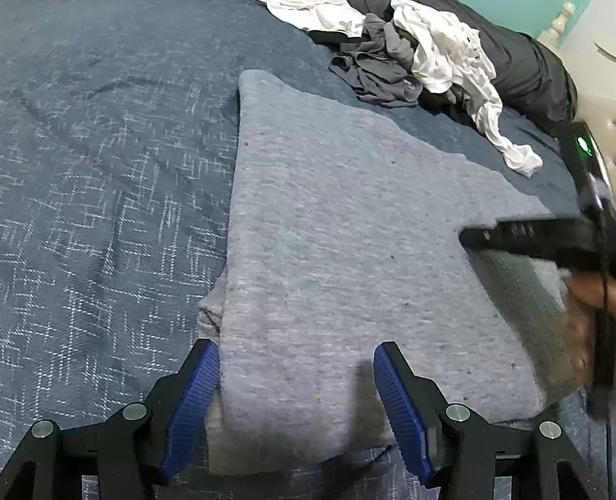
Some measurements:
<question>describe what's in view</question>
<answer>A gripper with blue-padded fingers is over a folded garment on a bed, with a heap of crumpled laundry at the top and another hand-held black device at the right.</answer>
<question>From this vantage point, how far off is pixel x=81, y=50?</question>
<answer>About 242 millimeters from the camera.</answer>
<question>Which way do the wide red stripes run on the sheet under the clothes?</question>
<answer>The sheet has no red stripes; it's dark blue with pale flecks.</answer>
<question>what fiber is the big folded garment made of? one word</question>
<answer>Unclear</answer>
<question>How far away from the viewer does the blue bed cover at x=23, y=213 sit?</question>
<answer>Roughly 132 millimeters.</answer>
